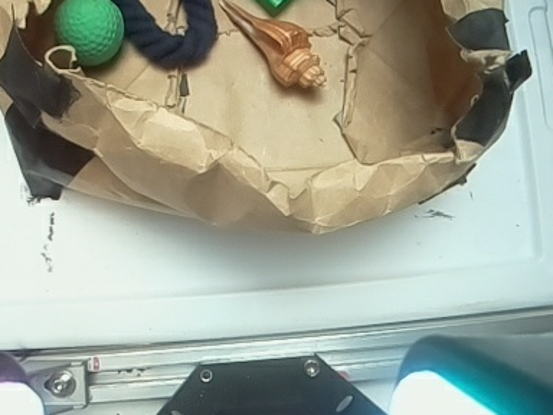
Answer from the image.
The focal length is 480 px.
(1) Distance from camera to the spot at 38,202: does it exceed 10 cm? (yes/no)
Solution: yes
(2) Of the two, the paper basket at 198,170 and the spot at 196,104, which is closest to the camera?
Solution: Of the spot at 196,104 and the paper basket at 198,170, the one nearer the lens is the paper basket at 198,170.
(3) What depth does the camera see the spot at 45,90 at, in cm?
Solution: The distance from the camera to the spot at 45,90 is 17 cm.
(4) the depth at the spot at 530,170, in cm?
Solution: From the viewpoint of this photo, the spot at 530,170 is 32 cm away.
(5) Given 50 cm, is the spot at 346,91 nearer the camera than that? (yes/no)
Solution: yes
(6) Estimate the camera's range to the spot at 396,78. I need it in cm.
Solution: The spot at 396,78 appears at a camera distance of 31 cm.
